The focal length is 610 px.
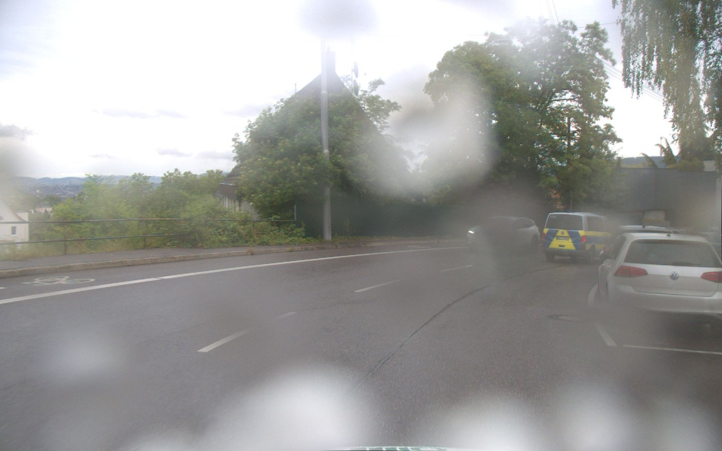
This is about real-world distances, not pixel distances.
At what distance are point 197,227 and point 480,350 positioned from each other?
13.6 m

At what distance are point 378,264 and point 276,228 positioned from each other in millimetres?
6522

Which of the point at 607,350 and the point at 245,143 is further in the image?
the point at 245,143

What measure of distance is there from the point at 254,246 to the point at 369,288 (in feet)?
25.3

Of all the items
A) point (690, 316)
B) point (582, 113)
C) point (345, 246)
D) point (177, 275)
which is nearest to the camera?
point (690, 316)

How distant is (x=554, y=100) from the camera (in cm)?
4276

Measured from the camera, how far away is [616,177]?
45631 mm

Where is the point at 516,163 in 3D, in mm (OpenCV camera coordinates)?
(10095, -3767, 41023)

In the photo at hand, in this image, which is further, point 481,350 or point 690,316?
point 690,316

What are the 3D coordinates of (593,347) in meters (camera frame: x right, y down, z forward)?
(2.87, 1.52, 7.69)

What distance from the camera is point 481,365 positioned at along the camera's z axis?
21.5 ft

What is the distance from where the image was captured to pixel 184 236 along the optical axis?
19.3 metres

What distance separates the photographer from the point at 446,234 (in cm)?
3548

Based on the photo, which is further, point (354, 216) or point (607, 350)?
point (354, 216)

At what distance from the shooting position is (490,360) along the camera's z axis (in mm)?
6833

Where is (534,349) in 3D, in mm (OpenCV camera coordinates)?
(2074, 1510, 7523)

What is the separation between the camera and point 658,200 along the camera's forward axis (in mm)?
54466

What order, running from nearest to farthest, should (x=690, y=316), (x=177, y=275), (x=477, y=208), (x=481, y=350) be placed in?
(x=481, y=350) → (x=690, y=316) → (x=177, y=275) → (x=477, y=208)

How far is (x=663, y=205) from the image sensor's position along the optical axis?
54.6 meters

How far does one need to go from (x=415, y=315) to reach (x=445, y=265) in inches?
386

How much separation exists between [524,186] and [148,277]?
3170 cm

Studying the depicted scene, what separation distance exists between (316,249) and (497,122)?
19108mm

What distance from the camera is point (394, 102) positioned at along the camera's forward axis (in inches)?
1136
